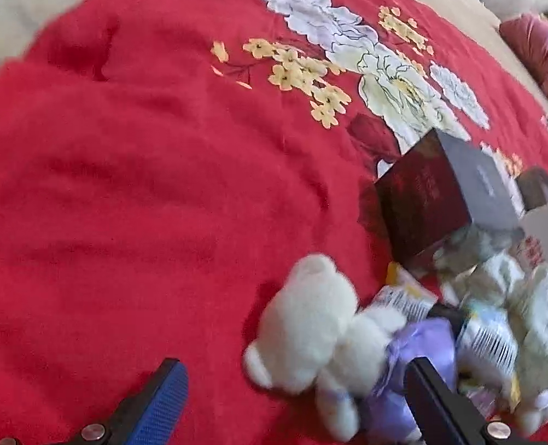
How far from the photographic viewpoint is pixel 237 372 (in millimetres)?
135

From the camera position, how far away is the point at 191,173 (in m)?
0.167

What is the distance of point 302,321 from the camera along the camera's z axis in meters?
0.132

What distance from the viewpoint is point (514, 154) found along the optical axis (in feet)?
1.262

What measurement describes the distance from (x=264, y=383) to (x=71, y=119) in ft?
0.540

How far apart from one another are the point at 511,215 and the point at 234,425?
21.2 cm

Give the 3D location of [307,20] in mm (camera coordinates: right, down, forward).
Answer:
(32, -224, 320)

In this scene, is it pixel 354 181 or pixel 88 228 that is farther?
pixel 354 181

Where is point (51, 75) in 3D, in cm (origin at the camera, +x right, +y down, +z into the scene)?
(-14.4, -10.1, 16.8)

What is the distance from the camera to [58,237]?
130 millimetres

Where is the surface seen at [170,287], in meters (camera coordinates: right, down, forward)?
(-0.046, 0.028, 0.142)

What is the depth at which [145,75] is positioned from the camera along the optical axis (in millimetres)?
184

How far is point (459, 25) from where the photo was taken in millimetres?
626

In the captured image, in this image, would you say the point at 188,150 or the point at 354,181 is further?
the point at 354,181

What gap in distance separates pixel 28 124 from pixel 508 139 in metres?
0.542

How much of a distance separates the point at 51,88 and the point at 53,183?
7.3 centimetres

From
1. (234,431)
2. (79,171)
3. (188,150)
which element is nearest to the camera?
(234,431)

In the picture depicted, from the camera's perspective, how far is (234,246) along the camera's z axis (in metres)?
0.163

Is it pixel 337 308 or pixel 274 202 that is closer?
pixel 337 308

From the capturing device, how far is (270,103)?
0.216 meters

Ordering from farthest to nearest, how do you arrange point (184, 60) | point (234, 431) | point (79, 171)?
point (184, 60) → point (79, 171) → point (234, 431)

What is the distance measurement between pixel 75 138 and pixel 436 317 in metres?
0.204

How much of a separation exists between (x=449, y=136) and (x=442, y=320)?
0.126 metres
